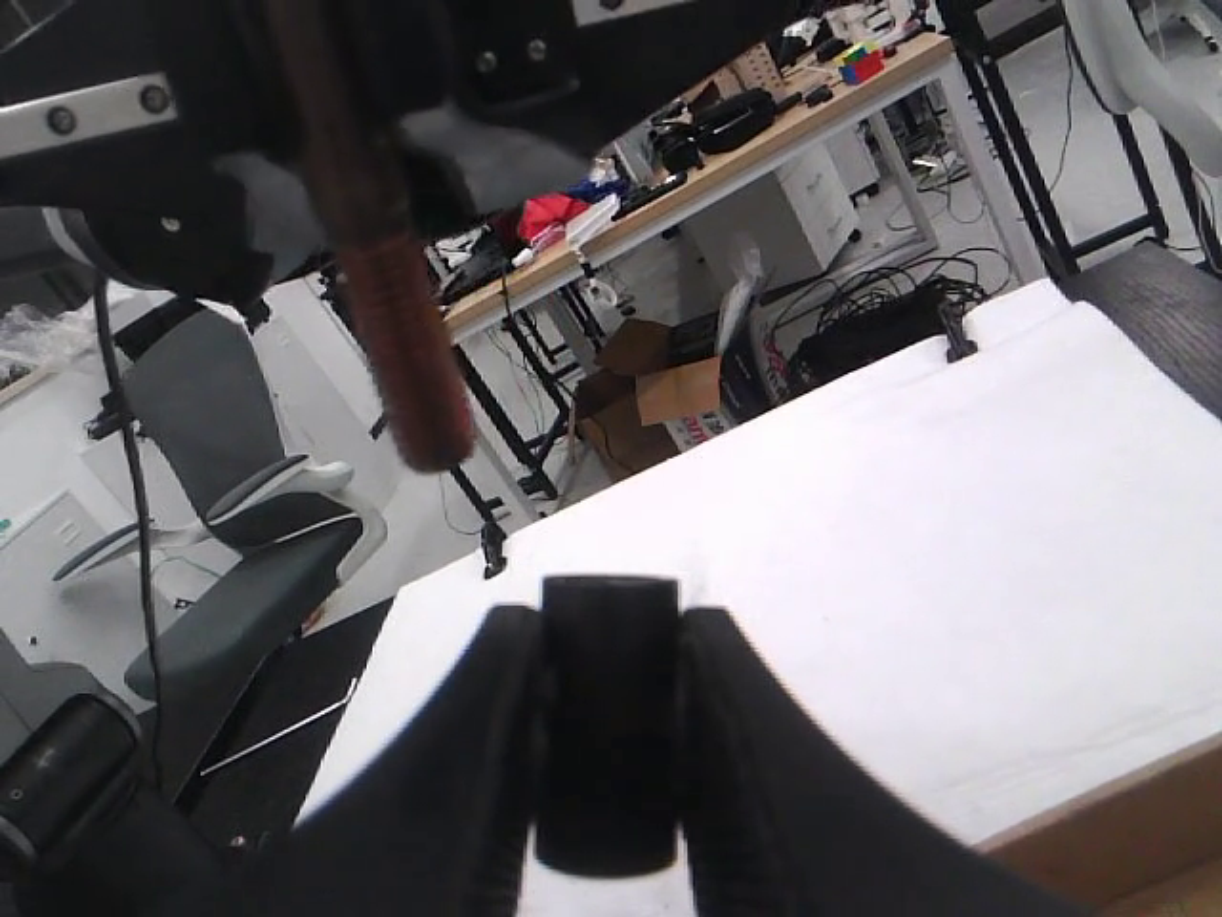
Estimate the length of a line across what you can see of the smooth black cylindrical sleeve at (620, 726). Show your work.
Physical size ≈ 1.5 cm
Endpoints: (544, 725), (676, 728)
Size in the image = √((676 − 544)² + (728 − 725)²) = 132 px
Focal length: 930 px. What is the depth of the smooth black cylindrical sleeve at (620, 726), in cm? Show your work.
Depth = focal length × physical size ÷ size in the image = 930 × 1.5 ÷ 132 = 10.6 cm
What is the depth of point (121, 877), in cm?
53.2
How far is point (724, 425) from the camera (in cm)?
216.2
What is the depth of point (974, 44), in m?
1.834
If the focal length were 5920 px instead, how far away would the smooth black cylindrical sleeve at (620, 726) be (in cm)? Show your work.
Depth = focal length × physical size ÷ size in the image = 5920 × 1.5 ÷ 132 = 67.3 cm
